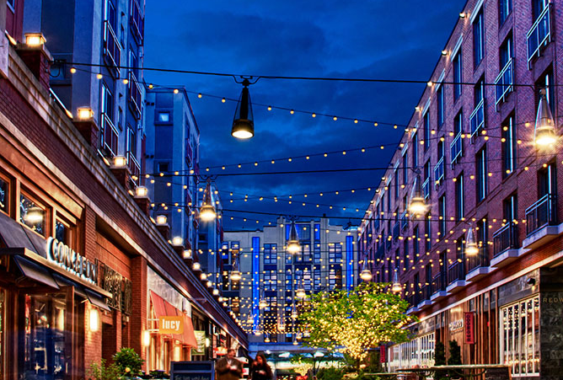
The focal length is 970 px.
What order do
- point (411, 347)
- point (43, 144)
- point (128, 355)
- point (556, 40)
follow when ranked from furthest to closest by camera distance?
point (411, 347)
point (556, 40)
point (128, 355)
point (43, 144)

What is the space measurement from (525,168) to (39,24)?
17816mm

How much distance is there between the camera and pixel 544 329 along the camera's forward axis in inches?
1196

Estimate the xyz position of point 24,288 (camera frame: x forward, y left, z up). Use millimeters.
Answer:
(16839, 4402, -1686)

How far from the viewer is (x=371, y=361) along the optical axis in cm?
2869

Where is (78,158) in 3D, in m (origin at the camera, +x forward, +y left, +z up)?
(20.80, 4.33, 0.67)

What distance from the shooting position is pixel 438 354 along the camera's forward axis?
41.0m

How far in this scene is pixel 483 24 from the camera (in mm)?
40076

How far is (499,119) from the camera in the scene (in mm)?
35959

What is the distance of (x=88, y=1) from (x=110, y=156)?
5.52 m

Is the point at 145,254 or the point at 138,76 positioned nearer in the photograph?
the point at 145,254

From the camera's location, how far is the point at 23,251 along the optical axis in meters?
14.2

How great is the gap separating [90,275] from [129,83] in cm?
2191

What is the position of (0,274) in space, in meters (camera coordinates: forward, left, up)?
(15.07, 4.31, -1.29)

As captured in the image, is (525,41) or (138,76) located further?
(138,76)

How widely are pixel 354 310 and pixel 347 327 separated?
657mm

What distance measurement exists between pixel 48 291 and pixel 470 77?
28108 mm

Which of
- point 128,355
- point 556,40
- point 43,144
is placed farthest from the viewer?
point 556,40

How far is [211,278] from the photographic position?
72.6 metres

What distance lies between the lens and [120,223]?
86.1 feet

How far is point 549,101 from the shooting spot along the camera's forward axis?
29.3 m

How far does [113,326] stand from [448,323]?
2702cm

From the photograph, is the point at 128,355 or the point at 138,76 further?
the point at 138,76
